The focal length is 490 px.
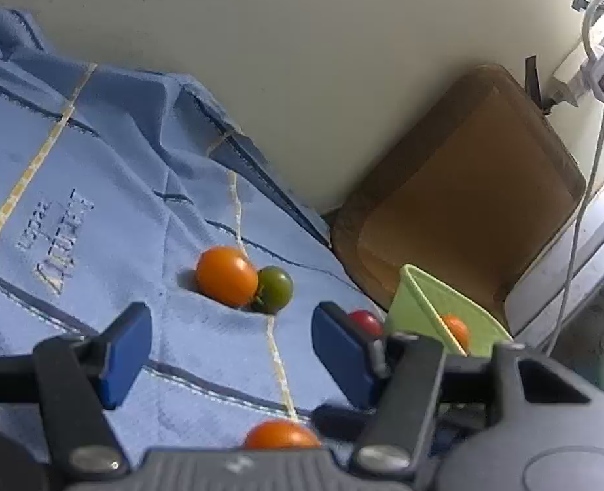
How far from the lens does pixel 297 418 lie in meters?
0.23

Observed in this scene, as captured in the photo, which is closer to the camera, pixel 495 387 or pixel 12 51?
pixel 495 387

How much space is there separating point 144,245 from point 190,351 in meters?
0.07

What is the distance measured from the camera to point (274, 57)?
1.345 feet

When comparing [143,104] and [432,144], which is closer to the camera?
[143,104]

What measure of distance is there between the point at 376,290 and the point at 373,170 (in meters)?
0.13

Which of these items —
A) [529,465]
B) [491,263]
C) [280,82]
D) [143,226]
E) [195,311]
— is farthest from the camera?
[491,263]

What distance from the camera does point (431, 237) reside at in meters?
0.58

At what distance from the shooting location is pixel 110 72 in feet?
1.09

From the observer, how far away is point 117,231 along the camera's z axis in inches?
9.64

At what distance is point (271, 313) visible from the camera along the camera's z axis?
0.29m

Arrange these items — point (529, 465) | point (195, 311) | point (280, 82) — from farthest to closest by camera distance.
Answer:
1. point (280, 82)
2. point (195, 311)
3. point (529, 465)

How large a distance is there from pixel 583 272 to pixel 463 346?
19.09 inches

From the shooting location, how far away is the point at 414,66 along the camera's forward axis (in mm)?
458

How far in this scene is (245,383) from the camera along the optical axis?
22.2 centimetres

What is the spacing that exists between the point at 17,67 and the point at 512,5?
0.48 m

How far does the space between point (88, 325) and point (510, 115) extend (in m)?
0.48

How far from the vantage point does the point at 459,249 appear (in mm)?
612

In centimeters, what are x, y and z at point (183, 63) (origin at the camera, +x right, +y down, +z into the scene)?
(-9.9, -15.5, 38.7)

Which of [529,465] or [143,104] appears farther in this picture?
[143,104]

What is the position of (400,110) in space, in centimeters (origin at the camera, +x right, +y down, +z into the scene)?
(10.4, -13.6, 48.5)

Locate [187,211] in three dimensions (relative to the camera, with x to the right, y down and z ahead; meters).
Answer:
(-0.076, -0.022, 0.317)

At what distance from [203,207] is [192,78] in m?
0.12
